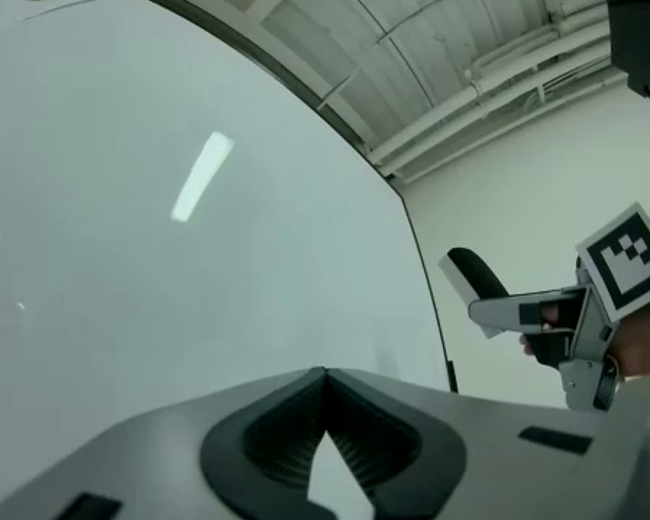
Operator: Tell me the distance between the eraser at <481, 278> and the spot at pixel <485, 152>. [metres] Answer in JSON.
Robot: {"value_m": 1.87}
Operator: Let me know the depth of the spot at pixel <494, 116>. [metres] Answer in JSON.
Robot: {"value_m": 1.39}
Operator: depth of the eraser at <481, 278>
[metres] Answer in JSON.
Robot: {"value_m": 0.21}
Operator: For this image, determine the depth of the spot at pixel <325, 241>. [metres] Answer in JSON.
Robot: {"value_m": 0.30}
Operator: The spot at pixel <477, 131> is how far from the camera (metres)? Answer in JSON.
Robot: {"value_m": 1.45}
Operator: ok so the spot at pixel <466, 212> and the spot at pixel <504, 378>, which one is further away from the camera in this shot
Answer in JSON.
Robot: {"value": "spot at pixel <466, 212>"}
Operator: Depth estimate for the spot at pixel <479, 246>, please. [metres] Answer in JSON.
Robot: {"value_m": 1.29}
Operator: how far away is the spot at pixel <485, 152> from the camera in this shot
[metres] Answer in JSON.
Robot: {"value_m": 1.43}
